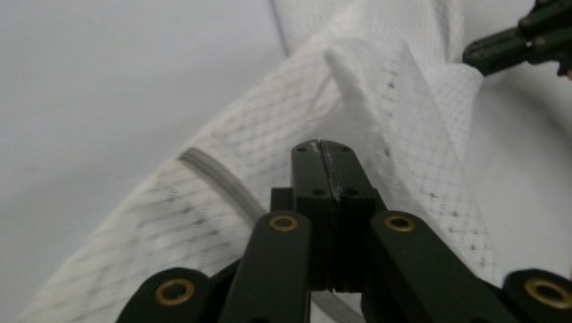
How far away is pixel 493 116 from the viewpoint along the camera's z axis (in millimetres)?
281

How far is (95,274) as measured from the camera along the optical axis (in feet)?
0.31

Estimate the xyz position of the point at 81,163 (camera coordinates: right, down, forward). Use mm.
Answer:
(-76, 1, 128)

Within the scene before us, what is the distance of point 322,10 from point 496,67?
0.467 feet

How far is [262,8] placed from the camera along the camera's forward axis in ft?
0.65

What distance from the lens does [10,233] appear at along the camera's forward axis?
11.1 centimetres

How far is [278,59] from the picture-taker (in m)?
0.19

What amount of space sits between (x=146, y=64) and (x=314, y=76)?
83 millimetres

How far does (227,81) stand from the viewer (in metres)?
0.17

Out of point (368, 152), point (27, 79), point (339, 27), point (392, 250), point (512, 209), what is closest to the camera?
point (392, 250)

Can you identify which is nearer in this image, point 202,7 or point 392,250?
point 392,250

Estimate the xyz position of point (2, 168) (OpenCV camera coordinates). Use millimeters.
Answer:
(-97, 2, 116)

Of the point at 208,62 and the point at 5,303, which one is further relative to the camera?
the point at 208,62

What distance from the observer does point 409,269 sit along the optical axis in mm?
61

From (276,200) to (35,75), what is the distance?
0.11m

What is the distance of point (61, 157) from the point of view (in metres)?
0.12

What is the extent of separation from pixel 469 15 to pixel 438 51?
9.2 centimetres

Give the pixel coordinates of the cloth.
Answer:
(393, 110)
